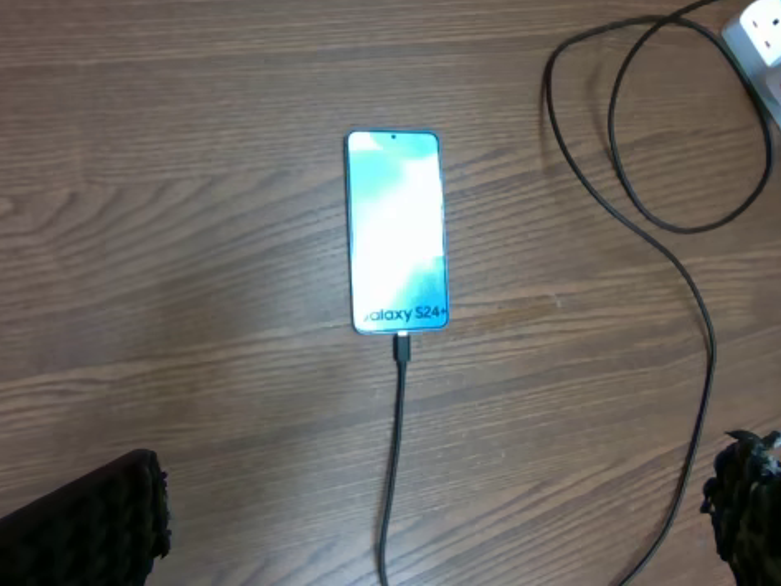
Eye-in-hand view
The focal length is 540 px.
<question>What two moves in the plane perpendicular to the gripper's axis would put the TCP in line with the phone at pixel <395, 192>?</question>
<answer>2.2 cm left, then 4.5 cm down.</answer>
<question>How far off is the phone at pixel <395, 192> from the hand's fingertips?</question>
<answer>About 34.5 cm.</answer>
